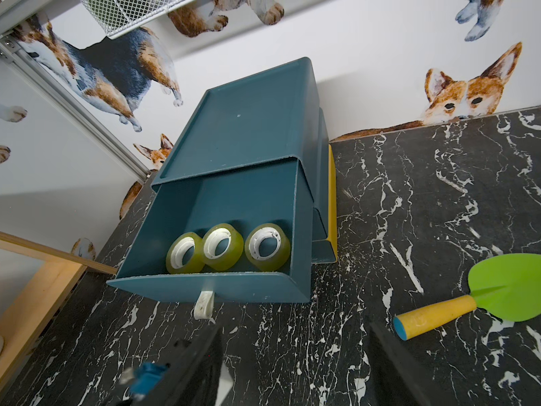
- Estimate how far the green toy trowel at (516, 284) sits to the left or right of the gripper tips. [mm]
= 273 to the right
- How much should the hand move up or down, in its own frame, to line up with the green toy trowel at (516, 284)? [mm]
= 119 down
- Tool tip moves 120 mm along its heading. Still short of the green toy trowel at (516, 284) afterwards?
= Yes
